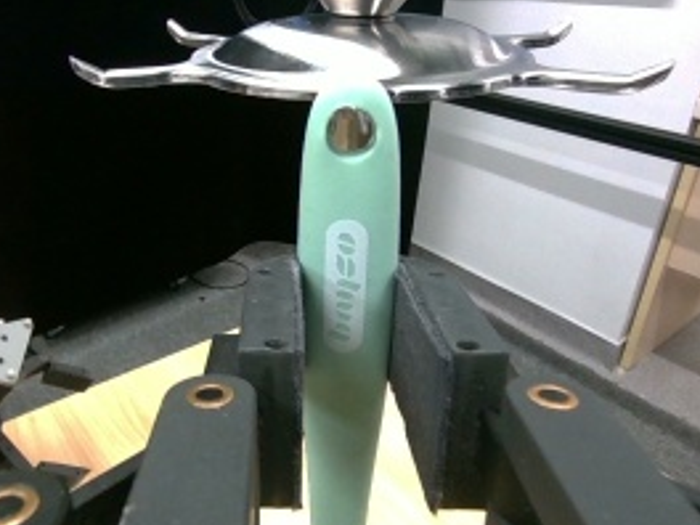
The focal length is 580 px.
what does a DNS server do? It translates domain names into IP addresses so computers can find each other.
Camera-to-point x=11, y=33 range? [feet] 3.8 feet
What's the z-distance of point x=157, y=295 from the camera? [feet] 6.0 feet
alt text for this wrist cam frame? A mint green handle held between black gripper jaws in front of a shiny metal rack with hooks.
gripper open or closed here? Closed on the handle
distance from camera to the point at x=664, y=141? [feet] 3.4 feet
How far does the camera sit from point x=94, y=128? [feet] 4.5 feet
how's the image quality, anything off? Slightly soft and grainy, dark on the left
